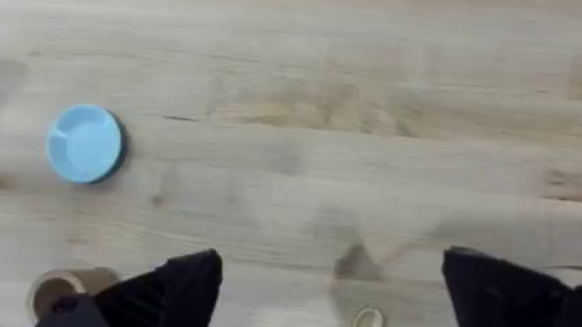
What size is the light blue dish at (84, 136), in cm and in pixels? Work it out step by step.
Actual size ≈ 7.9 cm
Opposite edges: (84, 104), (84, 183)
Size in the image = 183 - 104 = 79 px
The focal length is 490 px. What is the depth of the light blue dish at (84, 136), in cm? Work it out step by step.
Depth = focal length · actual size / size in the image = 490 · 7.9 / 79 = 49.0 cm
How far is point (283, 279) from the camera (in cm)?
46.3
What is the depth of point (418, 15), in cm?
46.1
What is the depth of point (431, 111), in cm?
45.4
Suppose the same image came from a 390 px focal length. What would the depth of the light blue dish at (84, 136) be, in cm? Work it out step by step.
Depth = focal length · actual size / size in the image = 390 · 7.9 / 79 = 39.0 cm
